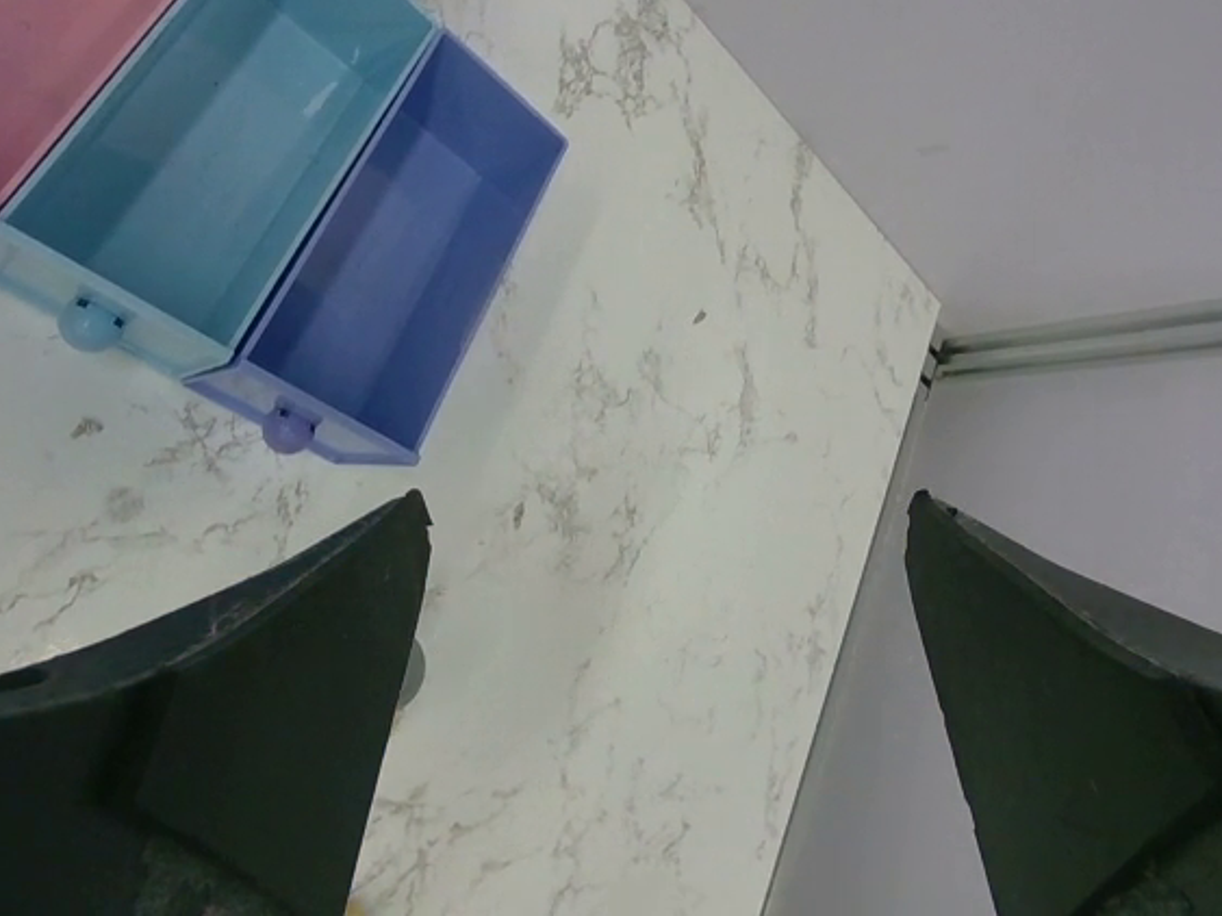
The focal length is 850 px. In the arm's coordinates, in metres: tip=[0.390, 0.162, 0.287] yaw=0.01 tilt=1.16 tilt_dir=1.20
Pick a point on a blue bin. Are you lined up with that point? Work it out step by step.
Blue bin: pixel (163, 220)
Where the gripper would land if lowered straight down: (238, 522)
Error right in the picture: about -0.039 m
Error up in the picture: about 0.120 m
Picture right, in the arm's axes = (cos(yaw), sin(yaw)) = (cos(0.01), sin(0.01)) = (1.000, 0.010)
Picture up, in the arm's axes = (-sin(yaw), cos(yaw)) = (-0.010, 1.000)
Move = error right * picture right + error up * picture up = -0.039 * (1.000, 0.010) + 0.120 * (-0.010, 1.000) = (-0.040, 0.120) m
Target = tip + move = (0.390, 0.162) + (-0.040, 0.120) = (0.350, 0.282) m
Distance to move = sqrt((-0.040)^2 + 0.120^2) = 0.126 m
Lined up (within 0.02 m)? 0.126 >= 0.02, so no
